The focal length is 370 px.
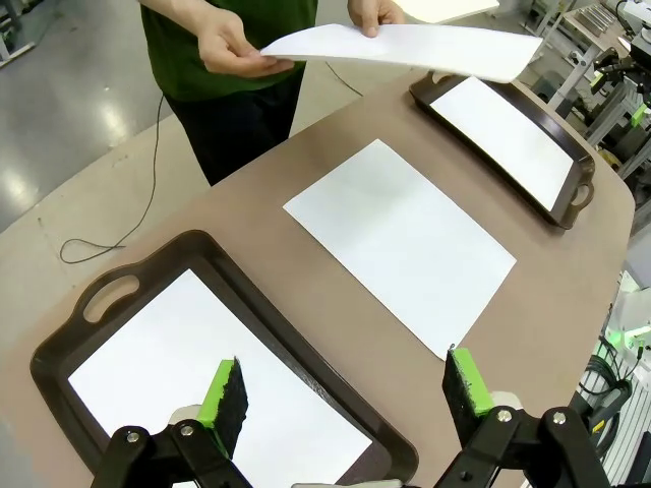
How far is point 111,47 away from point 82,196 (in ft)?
3.84

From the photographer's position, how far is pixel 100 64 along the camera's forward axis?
1733mm

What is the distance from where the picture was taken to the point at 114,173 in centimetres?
144.7

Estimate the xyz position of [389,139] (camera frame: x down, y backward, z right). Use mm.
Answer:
(-179, -581, 107)

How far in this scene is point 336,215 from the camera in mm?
500

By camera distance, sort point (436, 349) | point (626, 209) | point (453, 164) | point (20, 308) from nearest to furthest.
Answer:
1. point (436, 349)
2. point (453, 164)
3. point (626, 209)
4. point (20, 308)

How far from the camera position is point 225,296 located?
0.42 meters

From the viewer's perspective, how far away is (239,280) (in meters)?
0.42

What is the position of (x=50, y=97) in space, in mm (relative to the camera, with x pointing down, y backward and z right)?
(-877, -1576, -1580)

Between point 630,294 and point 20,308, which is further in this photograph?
point 20,308

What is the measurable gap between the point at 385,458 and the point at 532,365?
0.25 m

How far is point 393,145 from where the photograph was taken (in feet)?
1.89

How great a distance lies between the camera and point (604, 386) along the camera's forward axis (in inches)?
23.58

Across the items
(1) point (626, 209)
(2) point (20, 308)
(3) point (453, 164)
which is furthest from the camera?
(2) point (20, 308)

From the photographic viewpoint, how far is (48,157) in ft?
4.66

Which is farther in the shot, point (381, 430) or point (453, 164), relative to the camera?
point (453, 164)

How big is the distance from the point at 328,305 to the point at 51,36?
2.89 metres

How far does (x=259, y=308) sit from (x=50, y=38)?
9.252 feet

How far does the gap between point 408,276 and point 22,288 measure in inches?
59.55

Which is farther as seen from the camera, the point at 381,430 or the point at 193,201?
the point at 193,201

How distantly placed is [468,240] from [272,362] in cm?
33.1

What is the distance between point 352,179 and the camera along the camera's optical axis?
0.53 m

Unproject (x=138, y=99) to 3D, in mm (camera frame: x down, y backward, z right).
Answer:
(-783, -1652, -968)
